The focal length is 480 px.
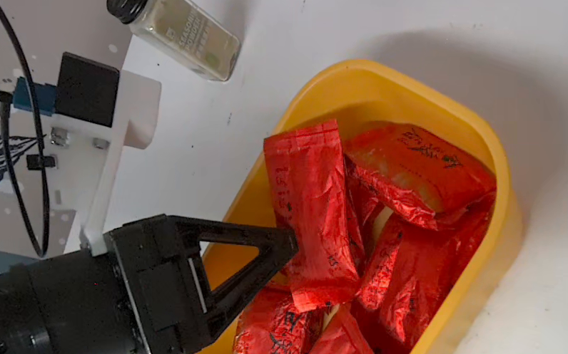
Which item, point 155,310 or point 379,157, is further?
point 379,157

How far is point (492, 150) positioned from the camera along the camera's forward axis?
0.212 m

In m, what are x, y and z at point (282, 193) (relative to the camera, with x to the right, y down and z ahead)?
(0.002, 0.011, 0.303)

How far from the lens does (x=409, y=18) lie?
1.183 feet

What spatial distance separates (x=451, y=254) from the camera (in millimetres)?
246

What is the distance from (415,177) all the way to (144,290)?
14.7cm

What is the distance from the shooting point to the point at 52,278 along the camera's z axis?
0.235 m

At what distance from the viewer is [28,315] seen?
0.222 meters

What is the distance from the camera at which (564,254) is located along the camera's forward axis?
0.233m

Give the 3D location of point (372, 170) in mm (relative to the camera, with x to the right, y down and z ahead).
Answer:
(51, -2, 270)

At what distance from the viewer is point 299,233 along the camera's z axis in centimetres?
29.3

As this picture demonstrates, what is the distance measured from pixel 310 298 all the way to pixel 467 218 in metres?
0.104

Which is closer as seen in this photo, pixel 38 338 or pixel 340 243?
pixel 38 338

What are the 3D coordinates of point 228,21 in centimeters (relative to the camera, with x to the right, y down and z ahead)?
(-5.0, -14.2, 52.3)

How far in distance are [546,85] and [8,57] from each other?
59.4cm

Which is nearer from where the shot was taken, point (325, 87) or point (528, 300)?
point (528, 300)

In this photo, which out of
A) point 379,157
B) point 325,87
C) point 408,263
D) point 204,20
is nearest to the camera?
point 408,263

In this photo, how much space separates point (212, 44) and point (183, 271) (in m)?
0.279

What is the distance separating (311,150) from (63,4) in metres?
0.496

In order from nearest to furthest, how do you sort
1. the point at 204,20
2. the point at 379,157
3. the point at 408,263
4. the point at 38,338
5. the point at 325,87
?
the point at 38,338, the point at 408,263, the point at 379,157, the point at 325,87, the point at 204,20

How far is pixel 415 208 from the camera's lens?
0.249 m

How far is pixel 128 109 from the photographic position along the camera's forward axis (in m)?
0.266

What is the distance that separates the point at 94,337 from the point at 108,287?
0.87 inches
